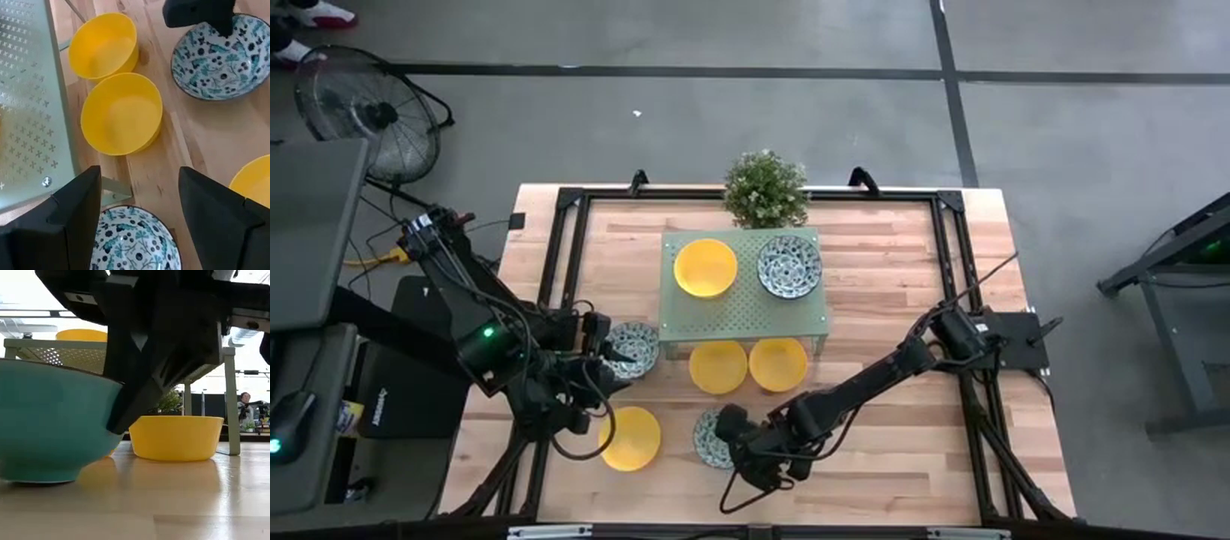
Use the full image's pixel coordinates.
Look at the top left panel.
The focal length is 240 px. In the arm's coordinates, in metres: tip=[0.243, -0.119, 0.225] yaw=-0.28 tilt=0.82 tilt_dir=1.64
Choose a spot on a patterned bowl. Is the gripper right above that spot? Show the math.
Patterned bowl: at (127, 241)
Spot straight below the gripper: (192, 219)
Gap right in the picture: about -0.083 m
Gap up in the picture: about -0.026 m
Picture right, in the arm's axes = (cos(yaw), sin(yaw)) = (cos(-0.28), sin(-0.28)) = (0.961, -0.276)
Picture up, in the arm's axes = (-sin(yaw), cos(yaw)) = (0.276, 0.961)
Move = gap right * picture right + gap up * picture up = -0.083 * (0.961, -0.276) + (-0.026) * (0.276, 0.961) = (-0.087, -0.002) m
Goal = tip + move = (0.243, -0.119) + (-0.087, -0.002) = (0.156, -0.121) m
Length of the move = sqrt((-0.087)^2 + (-0.002)^2) = 0.087 m
Lined up (within 0.02 m)? 0.087 >= 0.02, so no
